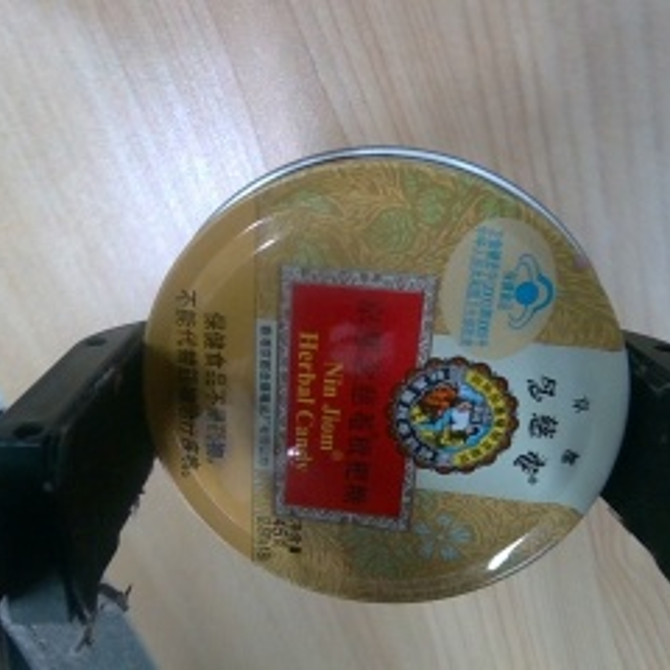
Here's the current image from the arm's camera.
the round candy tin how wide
~6.6 cm.
